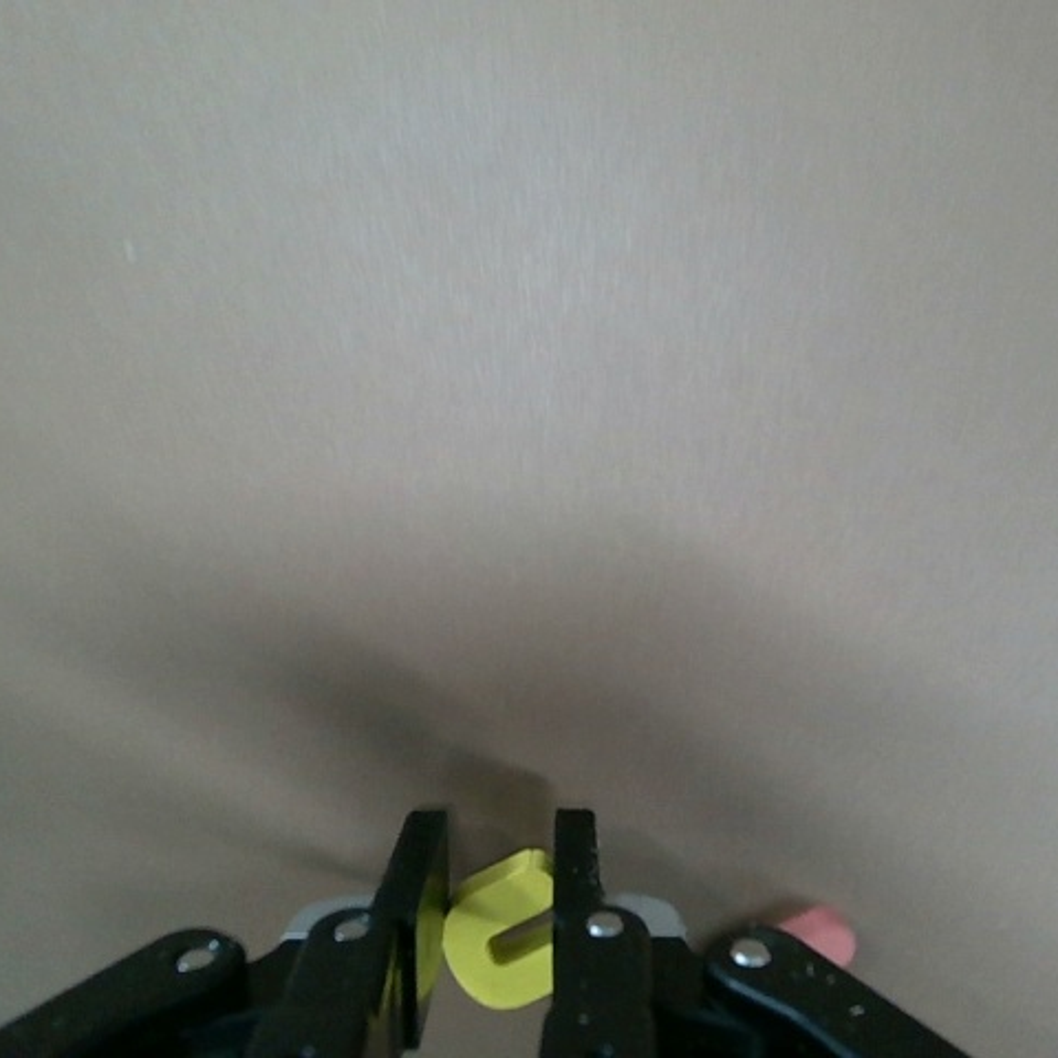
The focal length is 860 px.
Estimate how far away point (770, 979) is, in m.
0.104
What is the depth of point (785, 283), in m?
0.156
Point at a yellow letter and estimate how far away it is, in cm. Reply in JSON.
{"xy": [497, 935], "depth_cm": 15.3}
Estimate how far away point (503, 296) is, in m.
0.156
